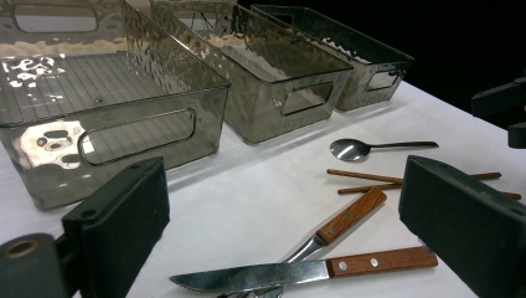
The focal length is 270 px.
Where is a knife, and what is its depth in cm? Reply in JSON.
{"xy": [252, 277], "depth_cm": 17.5}
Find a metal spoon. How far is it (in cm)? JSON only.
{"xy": [349, 149], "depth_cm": 32.5}
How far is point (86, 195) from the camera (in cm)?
19.4
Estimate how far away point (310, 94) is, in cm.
38.8
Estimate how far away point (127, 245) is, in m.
0.070
